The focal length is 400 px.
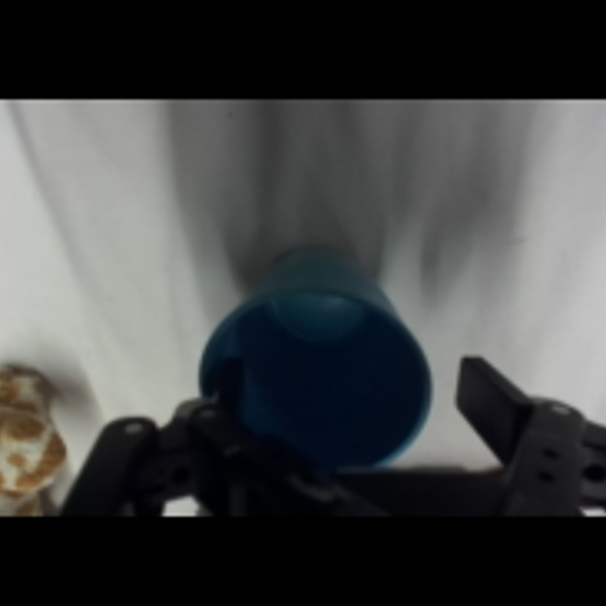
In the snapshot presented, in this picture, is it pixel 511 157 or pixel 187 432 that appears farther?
pixel 511 157

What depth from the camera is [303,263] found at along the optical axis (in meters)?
0.17

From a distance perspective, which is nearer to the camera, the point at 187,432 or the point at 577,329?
the point at 187,432

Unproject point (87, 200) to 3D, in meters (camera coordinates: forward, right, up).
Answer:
(0.190, -0.104, 0.050)

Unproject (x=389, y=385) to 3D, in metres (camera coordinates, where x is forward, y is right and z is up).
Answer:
(0.162, 0.034, -0.033)

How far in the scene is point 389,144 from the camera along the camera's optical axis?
18.4cm

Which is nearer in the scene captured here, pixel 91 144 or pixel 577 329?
pixel 91 144

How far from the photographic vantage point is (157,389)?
0.23 m

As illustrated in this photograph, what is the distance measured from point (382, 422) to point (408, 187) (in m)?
0.11

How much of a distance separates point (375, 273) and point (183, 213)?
9.9 cm

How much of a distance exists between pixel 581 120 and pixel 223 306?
0.602 feet

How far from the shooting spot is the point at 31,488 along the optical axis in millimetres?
184

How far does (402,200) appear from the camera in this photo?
0.19 meters

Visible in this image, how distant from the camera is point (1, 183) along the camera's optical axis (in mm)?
187

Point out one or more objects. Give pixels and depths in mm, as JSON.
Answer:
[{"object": "blue cup", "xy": [316, 372], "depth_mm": 188}]

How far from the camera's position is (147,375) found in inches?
8.88

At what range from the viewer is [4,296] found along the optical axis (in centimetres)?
20.8

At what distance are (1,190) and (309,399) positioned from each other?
178 mm
